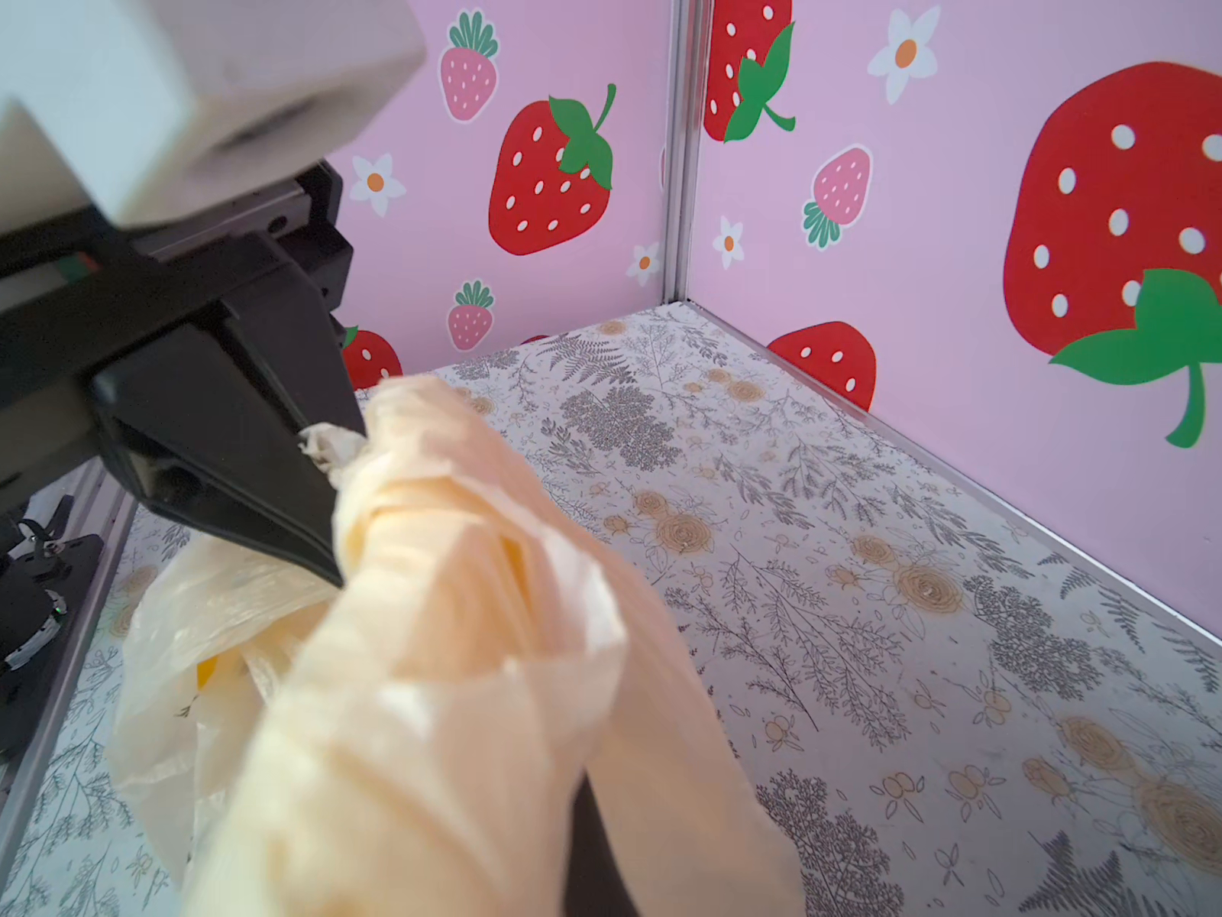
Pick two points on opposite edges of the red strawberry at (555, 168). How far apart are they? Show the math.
Real size ~ 15.8 cm
Edges: (497, 166), (611, 171)
Size in pixels = sqrt((611 - 497)**2 + (171 - 166)**2) = 114 px
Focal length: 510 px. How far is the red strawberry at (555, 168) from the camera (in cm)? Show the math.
Distance = focal length * real size / size in pixels = 510 * 15.8 / 114 = 70.7 cm
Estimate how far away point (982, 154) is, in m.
0.401
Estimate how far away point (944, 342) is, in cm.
46.3
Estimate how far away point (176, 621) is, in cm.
13.4
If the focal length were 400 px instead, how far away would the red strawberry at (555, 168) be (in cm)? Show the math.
Distance = focal length * real size / size in pixels = 400 * 15.8 / 114 = 55.4 cm
